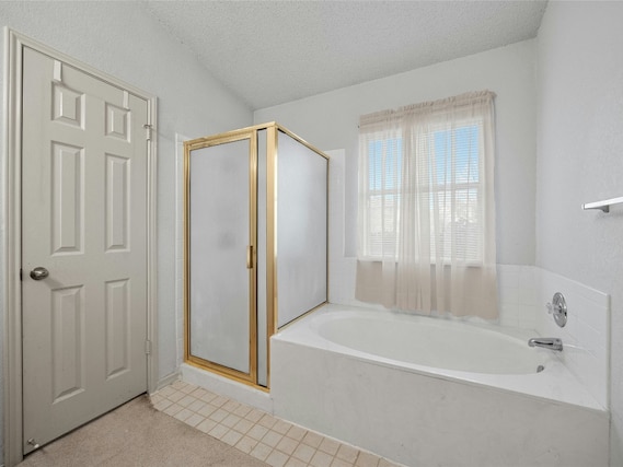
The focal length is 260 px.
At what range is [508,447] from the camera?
1.08m

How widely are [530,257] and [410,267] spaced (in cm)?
78

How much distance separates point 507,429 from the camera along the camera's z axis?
1.09 metres

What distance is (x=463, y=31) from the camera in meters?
1.73

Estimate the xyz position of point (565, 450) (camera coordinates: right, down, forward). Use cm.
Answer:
(96, 82, 101)

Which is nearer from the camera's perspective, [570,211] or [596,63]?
[596,63]

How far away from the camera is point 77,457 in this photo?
1.28 m

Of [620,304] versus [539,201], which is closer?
[620,304]

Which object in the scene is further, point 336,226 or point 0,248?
point 336,226

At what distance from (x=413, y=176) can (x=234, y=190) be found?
1324 millimetres

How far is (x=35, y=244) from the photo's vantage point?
129 cm

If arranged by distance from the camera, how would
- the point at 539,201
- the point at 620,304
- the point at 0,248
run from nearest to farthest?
the point at 620,304
the point at 0,248
the point at 539,201

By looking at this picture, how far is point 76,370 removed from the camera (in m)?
1.45

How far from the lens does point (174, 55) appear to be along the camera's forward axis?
77.0 inches

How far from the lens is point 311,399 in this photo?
1.49 metres

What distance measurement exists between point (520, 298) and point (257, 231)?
1.85 m

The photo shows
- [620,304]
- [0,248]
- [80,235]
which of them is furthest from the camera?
[80,235]

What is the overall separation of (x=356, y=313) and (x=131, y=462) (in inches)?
62.0

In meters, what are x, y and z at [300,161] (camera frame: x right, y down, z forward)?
(-0.09, -0.54, 1.95)

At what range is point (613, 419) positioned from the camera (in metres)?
0.94

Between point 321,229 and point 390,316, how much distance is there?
0.90 metres

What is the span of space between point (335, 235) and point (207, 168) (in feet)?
3.90

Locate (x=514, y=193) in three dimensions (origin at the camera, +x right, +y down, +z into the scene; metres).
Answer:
(1.40, -0.28, 1.84)
